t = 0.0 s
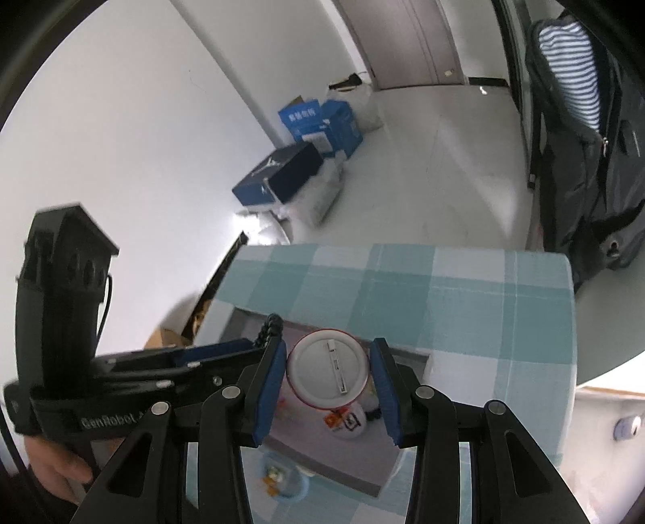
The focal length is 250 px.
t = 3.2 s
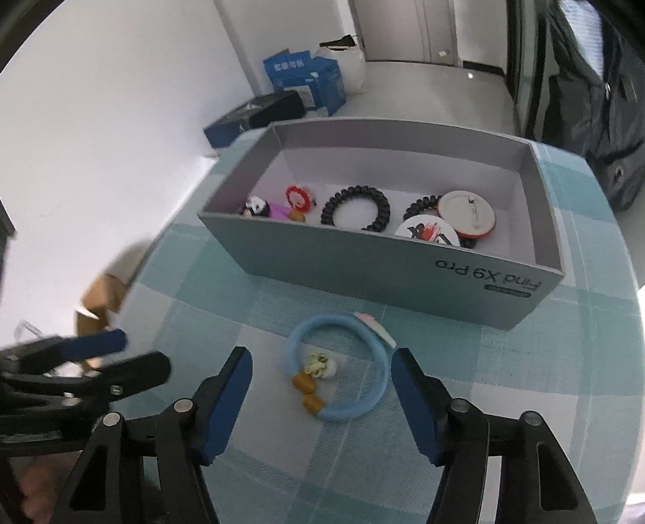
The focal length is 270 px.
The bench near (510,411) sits 9.6 centimetres from the camera.
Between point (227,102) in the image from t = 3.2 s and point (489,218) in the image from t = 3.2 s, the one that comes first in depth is point (489,218) in the image from t = 3.2 s.
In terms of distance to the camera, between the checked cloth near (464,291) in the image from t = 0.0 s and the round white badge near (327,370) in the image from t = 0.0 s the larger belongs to the checked cloth.
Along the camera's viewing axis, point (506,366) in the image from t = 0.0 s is 15.3 centimetres out.
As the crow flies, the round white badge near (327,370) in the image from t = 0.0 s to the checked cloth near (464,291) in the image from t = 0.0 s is 15.5 centimetres.
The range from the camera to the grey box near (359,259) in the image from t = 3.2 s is 11.7 centimetres.
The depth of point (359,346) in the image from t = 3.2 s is 13.8 centimetres.
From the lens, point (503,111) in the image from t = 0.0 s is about 98.3 centimetres away.
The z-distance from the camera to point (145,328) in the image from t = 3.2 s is 17.9 centimetres.
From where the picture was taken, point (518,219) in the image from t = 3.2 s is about 13.2 centimetres away.
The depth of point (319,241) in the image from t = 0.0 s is 94.7 centimetres.
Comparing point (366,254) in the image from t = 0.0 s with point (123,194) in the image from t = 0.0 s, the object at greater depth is point (123,194) in the image from t = 0.0 s.
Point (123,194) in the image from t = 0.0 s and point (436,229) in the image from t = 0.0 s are 112.0 centimetres apart.
